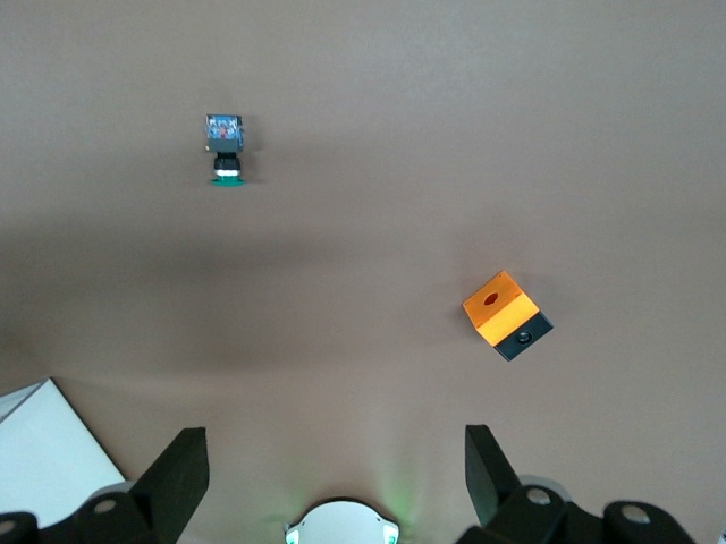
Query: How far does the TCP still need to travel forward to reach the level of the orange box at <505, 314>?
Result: 14.0 inches in the pointing direction.
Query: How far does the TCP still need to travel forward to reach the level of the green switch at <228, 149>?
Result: 13.8 inches in the pointing direction.
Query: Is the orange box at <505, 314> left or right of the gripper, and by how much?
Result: About 7.1 inches to the right.
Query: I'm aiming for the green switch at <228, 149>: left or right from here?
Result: I'd say left.
